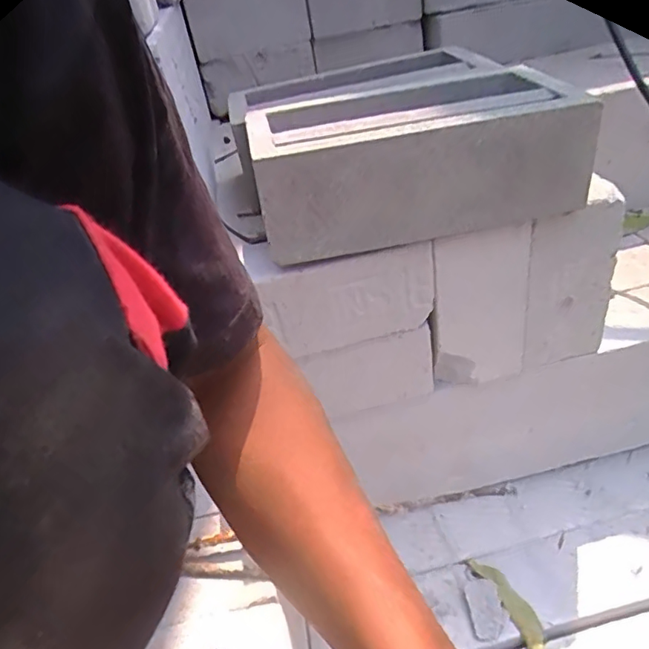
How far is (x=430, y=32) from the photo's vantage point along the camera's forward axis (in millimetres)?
842

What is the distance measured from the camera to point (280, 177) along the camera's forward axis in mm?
431

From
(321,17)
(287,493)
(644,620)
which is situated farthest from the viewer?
(321,17)

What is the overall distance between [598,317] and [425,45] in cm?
54.6

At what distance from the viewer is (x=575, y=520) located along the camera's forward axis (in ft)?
2.221

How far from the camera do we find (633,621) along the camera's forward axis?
1.898ft

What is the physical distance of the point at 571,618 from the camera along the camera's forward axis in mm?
584

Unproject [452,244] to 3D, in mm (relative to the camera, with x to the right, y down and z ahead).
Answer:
(123, -77, 516)

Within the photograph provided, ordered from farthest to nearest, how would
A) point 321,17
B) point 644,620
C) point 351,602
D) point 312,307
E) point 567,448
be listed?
point 321,17 → point 567,448 → point 644,620 → point 312,307 → point 351,602

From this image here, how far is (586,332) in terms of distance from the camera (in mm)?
597

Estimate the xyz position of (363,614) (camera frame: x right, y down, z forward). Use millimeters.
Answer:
(18, 131, 242)

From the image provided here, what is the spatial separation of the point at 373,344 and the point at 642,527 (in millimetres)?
420

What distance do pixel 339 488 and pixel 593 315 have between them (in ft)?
1.390

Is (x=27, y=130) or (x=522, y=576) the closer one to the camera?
(x=27, y=130)

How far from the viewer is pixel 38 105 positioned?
16.2 centimetres

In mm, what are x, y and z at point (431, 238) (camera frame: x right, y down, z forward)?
(99, -79, 496)

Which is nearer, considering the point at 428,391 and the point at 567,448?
the point at 428,391

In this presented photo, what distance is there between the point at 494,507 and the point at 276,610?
360 millimetres

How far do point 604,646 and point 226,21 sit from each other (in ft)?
3.128

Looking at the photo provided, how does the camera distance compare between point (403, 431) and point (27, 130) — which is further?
point (403, 431)

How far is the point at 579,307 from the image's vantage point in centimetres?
57.3

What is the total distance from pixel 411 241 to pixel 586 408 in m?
0.375

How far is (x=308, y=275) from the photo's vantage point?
492 mm
